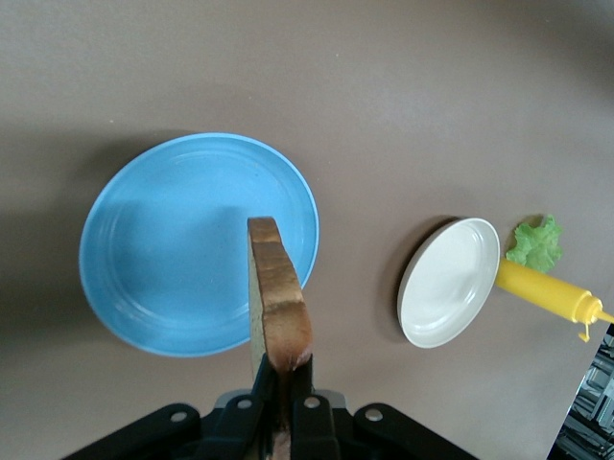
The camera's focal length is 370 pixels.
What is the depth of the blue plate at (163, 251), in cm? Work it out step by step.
True span ≈ 19.9 cm
Edge pixels: (109, 328), (283, 157)
Span in pixels = √((283 - 109)² + (328 - 157)²) = 244 px
Depth = focal length · true span / span in pixels = 370 · 19.9 / 244 = 30.2 cm
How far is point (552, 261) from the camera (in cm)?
67.1
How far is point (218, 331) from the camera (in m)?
0.351
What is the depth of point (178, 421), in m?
0.107
